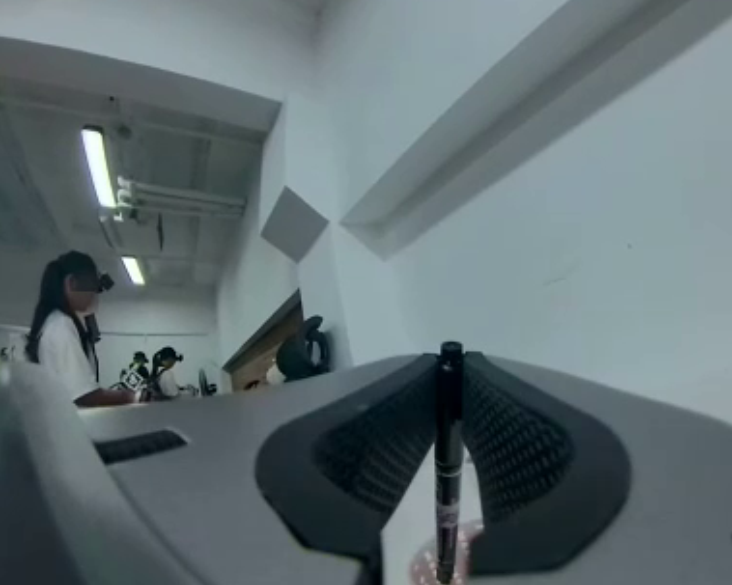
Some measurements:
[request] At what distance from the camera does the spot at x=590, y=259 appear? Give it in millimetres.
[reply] About 475 millimetres
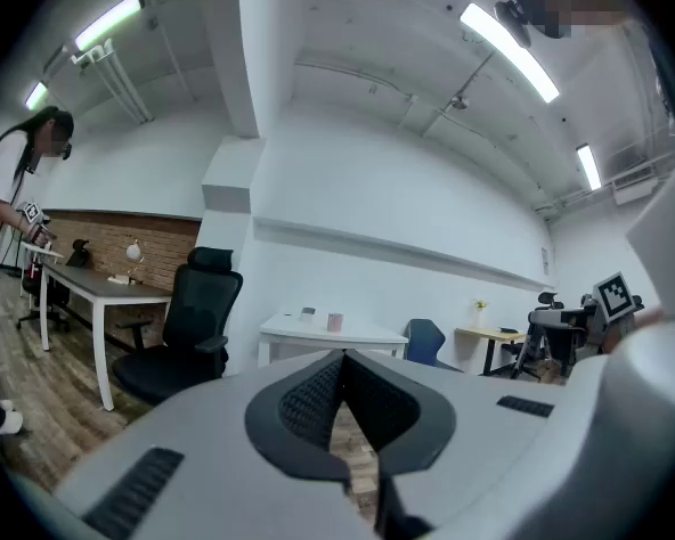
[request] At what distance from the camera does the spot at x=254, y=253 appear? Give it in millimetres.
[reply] About 1393 millimetres
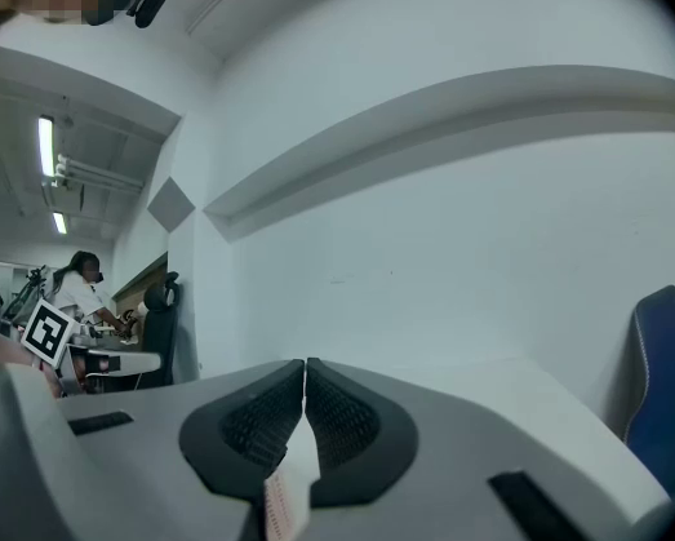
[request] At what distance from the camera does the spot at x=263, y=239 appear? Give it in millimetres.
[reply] About 813 millimetres
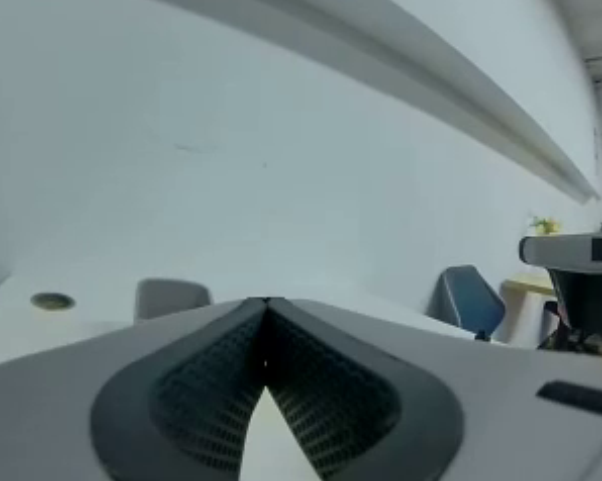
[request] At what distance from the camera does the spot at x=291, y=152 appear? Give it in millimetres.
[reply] About 679 millimetres
